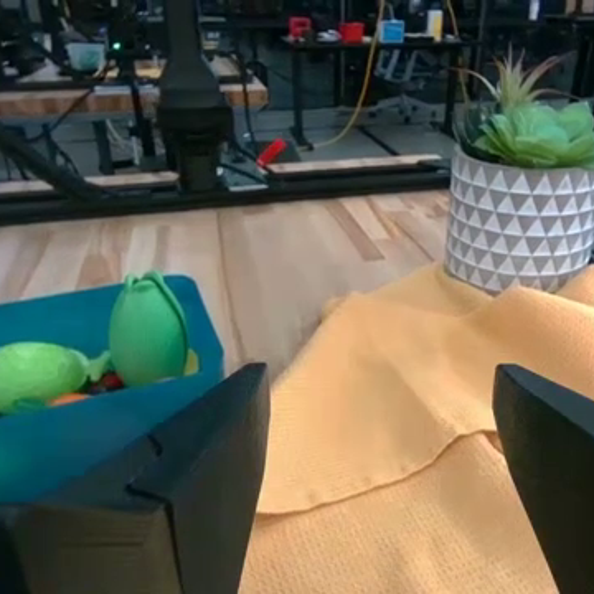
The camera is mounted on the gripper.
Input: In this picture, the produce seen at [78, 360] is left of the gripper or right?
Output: left
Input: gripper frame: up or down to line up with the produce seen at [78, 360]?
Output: down
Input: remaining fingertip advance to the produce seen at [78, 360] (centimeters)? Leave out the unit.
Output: 20.1
